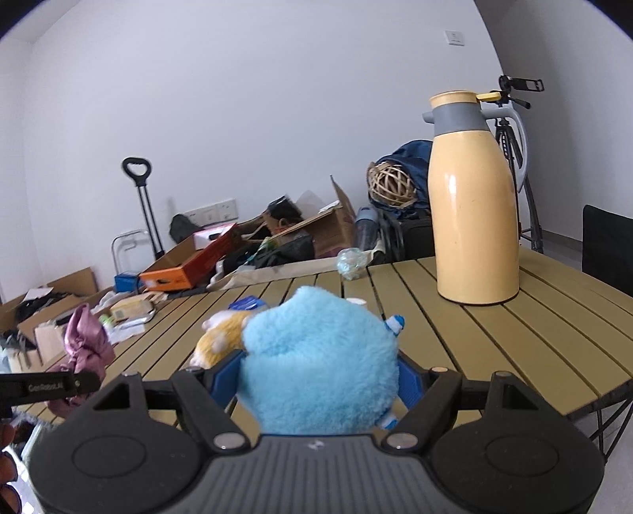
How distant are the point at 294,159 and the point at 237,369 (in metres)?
1.205

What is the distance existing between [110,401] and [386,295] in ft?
1.557

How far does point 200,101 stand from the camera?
3.638ft

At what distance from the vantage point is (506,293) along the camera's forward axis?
1.221ft

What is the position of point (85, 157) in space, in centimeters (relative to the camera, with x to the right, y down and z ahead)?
(-134.4, -72.7, 118.0)

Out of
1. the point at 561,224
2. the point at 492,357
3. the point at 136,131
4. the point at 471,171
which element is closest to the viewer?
the point at 492,357

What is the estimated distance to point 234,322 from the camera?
1.195ft

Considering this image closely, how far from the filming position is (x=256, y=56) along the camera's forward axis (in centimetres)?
104.1

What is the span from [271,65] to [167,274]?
1.028 metres

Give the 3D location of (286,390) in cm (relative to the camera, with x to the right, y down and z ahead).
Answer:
(-1.3, 4.3, 11.3)

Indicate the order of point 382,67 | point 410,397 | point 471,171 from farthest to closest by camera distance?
point 382,67 > point 471,171 > point 410,397

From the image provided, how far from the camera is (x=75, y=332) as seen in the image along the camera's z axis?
0.221 m

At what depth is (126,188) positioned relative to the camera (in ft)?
4.041

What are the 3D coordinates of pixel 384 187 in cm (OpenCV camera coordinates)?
(25.0, -36.1, 104.5)

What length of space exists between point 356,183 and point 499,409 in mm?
1227

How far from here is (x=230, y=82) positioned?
1.081 meters

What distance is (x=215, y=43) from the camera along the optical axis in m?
1.013

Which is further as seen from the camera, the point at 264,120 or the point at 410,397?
the point at 264,120

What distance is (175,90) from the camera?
1089 millimetres

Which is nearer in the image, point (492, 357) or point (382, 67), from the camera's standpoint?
point (492, 357)

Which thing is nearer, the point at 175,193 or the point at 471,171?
the point at 471,171

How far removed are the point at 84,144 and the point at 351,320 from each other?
1.907 m

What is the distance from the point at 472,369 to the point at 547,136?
258.4 cm
